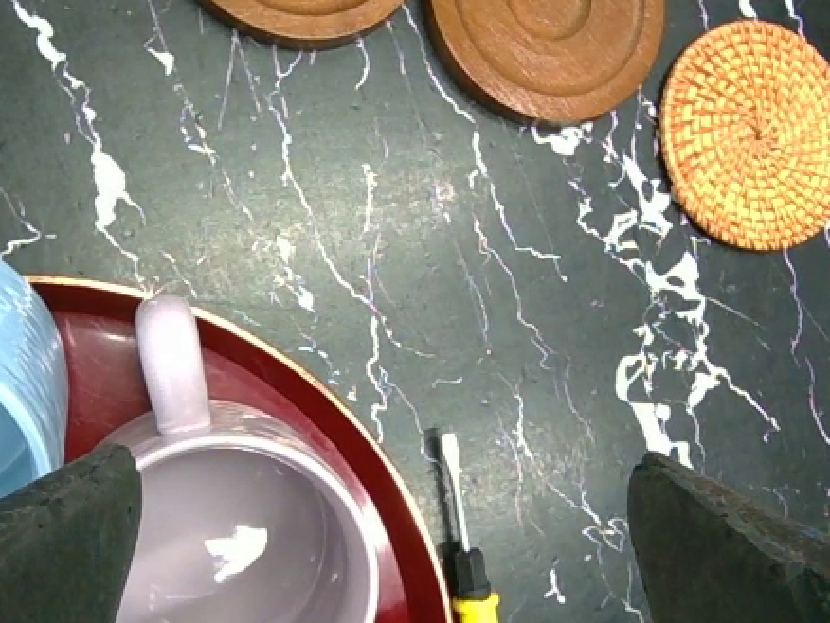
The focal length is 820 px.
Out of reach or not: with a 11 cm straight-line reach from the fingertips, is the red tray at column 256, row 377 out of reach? Yes.
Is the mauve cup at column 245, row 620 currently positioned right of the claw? No.
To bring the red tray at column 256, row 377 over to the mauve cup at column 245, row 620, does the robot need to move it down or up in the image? down
